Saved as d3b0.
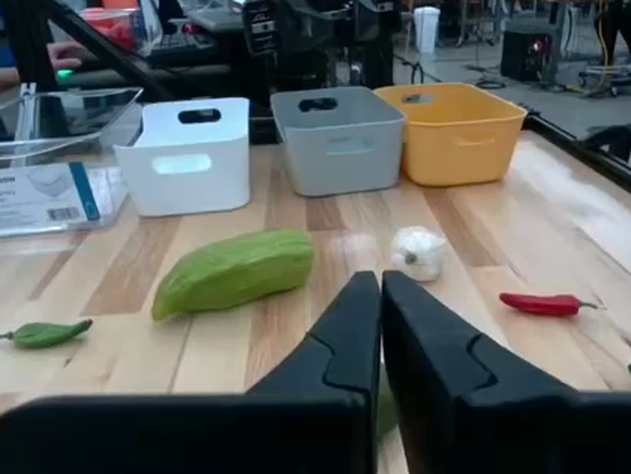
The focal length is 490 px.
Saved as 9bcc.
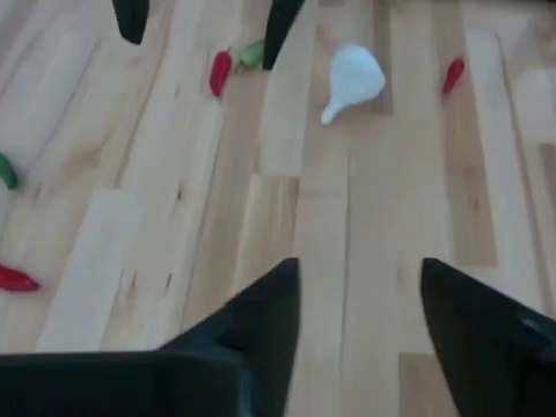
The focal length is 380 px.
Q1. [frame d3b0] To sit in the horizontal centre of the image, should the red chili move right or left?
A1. left

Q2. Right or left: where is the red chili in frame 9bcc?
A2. left

